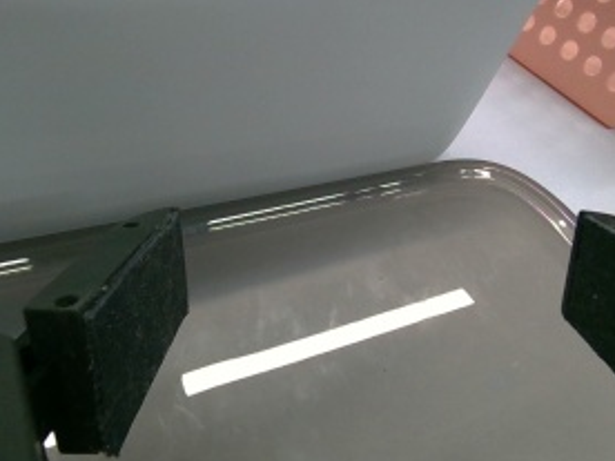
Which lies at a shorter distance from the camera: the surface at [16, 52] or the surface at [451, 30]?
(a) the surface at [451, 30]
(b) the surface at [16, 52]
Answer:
b
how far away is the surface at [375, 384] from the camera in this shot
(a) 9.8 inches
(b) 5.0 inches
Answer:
b
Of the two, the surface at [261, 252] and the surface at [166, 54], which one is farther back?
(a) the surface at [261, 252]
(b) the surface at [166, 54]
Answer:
a
